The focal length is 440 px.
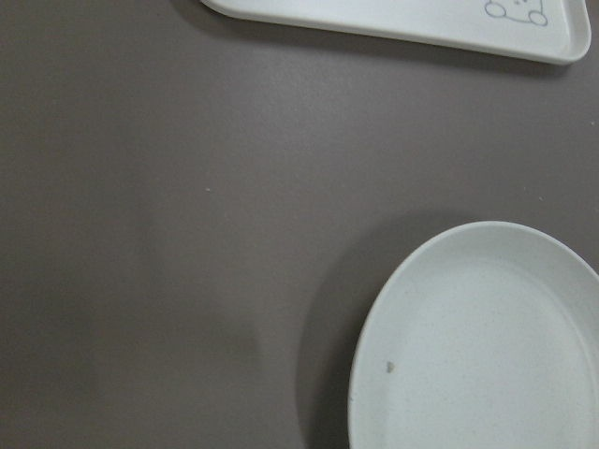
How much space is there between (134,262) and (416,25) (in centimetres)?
23.4

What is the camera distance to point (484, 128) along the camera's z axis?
296 mm

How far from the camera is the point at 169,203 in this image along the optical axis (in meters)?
0.221

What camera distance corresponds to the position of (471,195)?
28.2 centimetres

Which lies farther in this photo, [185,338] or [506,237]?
[506,237]

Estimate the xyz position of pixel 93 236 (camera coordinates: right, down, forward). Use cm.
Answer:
(-9.8, 0.4, 20.7)

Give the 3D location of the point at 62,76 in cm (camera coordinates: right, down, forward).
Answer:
(-11.8, -7.5, 21.6)

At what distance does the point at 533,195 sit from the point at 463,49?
111 millimetres

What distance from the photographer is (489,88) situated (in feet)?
1.001

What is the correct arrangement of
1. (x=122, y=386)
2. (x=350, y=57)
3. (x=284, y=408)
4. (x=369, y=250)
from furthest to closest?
(x=350, y=57) → (x=369, y=250) → (x=284, y=408) → (x=122, y=386)

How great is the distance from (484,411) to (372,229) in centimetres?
12.2

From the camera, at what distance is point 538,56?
31.5 cm

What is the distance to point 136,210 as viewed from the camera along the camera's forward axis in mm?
215

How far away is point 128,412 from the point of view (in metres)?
0.197

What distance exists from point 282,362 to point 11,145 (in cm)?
16.7

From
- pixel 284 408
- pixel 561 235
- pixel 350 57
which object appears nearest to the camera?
pixel 284 408

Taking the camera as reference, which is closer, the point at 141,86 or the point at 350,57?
the point at 141,86

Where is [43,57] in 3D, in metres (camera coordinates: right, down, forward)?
(-0.127, -0.084, 0.215)

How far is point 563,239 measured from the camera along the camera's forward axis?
0.300m

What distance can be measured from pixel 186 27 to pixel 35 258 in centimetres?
14.5

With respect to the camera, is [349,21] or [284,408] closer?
[284,408]

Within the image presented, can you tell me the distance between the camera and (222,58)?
0.245 m

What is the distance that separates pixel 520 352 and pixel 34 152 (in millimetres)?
290
